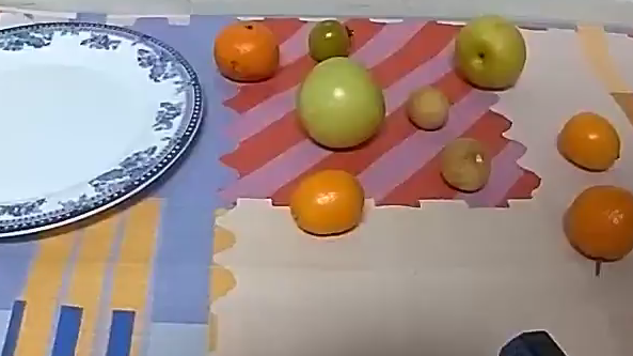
[request] how wide would u say the smooth yellow-orange orange located at (325, 201) is
In inches, please.
[reply] 1.4 in
[request] Which lies at a shorter distance from the camera: the smooth yellow-orange orange located at (325, 201) or the blue-and-white plate located at (21, 129)?
[reply] The smooth yellow-orange orange
[request] What distance is the tangerine located at (247, 52) from the camera at, in inches?
[reply] 16.4 in
